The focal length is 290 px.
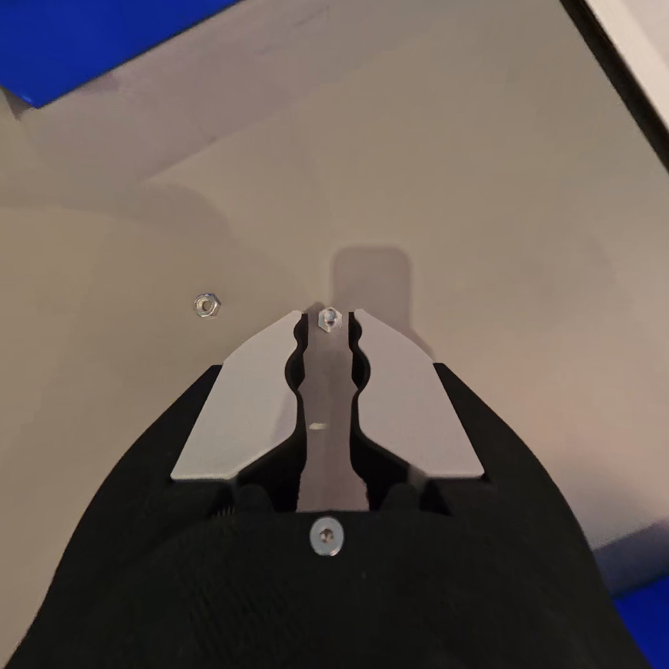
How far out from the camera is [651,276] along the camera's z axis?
0.585 feet

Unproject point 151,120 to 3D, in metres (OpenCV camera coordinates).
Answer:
(-0.122, -0.142, 0.193)

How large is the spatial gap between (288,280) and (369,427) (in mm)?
129

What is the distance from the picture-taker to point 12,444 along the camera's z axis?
0.592ft

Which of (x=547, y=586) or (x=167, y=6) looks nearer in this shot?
(x=547, y=586)

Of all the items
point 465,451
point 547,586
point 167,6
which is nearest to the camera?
point 547,586

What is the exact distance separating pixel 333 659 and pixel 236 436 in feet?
0.15

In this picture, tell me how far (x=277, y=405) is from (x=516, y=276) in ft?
0.56

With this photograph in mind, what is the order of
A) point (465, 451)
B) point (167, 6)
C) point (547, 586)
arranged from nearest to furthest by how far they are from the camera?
point (547, 586) < point (465, 451) < point (167, 6)

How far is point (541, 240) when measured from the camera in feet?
0.60

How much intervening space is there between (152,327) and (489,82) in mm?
266

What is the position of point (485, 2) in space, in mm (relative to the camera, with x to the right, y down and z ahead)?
(99, -218, 192)

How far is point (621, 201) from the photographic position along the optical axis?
18.2 centimetres

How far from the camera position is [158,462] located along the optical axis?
0.07m

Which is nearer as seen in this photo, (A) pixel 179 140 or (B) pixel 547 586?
(B) pixel 547 586

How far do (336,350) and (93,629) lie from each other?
0.483 ft

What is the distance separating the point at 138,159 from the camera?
19.1cm

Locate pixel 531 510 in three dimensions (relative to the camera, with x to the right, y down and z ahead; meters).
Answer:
(0.038, 0.034, 0.058)

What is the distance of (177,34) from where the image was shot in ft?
0.65

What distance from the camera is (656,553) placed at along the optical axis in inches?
6.61

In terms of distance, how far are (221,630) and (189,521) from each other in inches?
0.79

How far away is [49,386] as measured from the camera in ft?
0.60

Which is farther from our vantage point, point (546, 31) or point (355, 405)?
point (546, 31)
